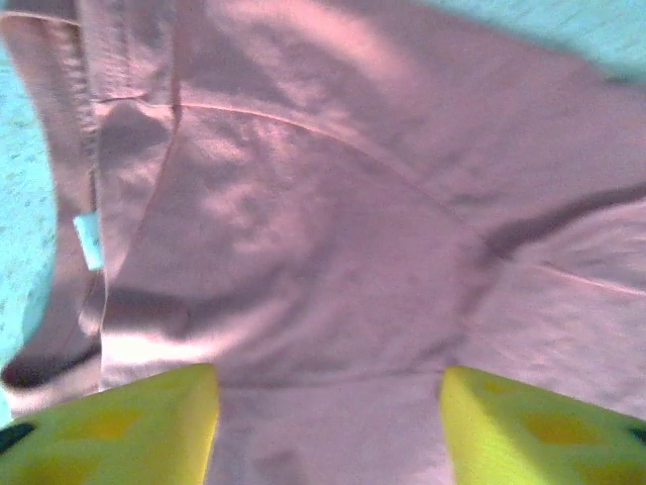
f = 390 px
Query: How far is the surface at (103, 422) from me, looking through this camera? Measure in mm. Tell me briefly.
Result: The depth of the surface at (103, 422) is 71 millimetres.
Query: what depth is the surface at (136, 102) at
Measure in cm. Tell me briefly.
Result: The estimated depth of the surface at (136, 102) from the camera is 18 centimetres.
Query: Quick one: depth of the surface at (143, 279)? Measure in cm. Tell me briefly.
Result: The surface at (143, 279) sits 20 centimetres from the camera.
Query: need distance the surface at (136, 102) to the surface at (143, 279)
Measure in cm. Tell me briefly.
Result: The distance separating the surface at (136, 102) and the surface at (143, 279) is roughly 9 centimetres.
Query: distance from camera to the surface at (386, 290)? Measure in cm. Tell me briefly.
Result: The range from the camera to the surface at (386, 290) is 22 centimetres.
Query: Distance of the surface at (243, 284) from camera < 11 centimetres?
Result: no
